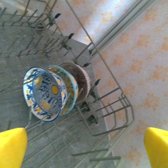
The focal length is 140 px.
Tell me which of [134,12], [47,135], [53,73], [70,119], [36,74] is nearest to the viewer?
[53,73]

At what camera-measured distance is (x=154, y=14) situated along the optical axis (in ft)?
1.543

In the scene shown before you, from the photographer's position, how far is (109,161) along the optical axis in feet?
1.389

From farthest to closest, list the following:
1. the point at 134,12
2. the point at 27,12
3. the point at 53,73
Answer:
the point at 134,12
the point at 27,12
the point at 53,73

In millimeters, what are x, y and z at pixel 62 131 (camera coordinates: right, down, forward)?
(-59, 131, 378)

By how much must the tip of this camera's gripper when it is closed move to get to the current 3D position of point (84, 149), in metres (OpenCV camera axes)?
(0.000, 0.154, 0.297)

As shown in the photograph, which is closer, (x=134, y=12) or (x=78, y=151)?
(x=78, y=151)

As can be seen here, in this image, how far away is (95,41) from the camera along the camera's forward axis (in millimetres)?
658

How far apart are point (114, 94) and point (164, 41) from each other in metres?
0.256

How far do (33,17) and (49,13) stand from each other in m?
0.069

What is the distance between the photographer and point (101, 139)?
0.436 meters

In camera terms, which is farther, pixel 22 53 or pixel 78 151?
pixel 22 53

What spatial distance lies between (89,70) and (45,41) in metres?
0.204

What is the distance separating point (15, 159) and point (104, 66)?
1.918 ft

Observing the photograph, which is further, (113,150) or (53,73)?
(113,150)

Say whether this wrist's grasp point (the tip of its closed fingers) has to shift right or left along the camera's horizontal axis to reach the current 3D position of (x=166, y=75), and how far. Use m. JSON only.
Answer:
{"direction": "right", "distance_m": 0.250}

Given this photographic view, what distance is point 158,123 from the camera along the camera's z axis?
0.408 metres

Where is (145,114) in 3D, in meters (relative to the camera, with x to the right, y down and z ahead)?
(0.200, 0.102, 0.445)

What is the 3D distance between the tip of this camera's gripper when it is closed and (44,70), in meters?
0.208

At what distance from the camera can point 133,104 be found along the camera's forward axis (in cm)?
48.6

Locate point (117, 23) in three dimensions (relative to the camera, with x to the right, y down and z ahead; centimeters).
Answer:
(13.9, -25.3, 56.4)

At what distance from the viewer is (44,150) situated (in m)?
0.328

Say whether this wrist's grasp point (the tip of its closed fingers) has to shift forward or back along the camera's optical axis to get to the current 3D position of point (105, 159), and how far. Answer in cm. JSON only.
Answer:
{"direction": "forward", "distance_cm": 12.5}

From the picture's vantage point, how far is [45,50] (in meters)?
0.477

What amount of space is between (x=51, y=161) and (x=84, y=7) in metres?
0.504

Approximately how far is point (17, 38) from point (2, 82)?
166 mm

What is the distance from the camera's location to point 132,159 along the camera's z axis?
0.454 m
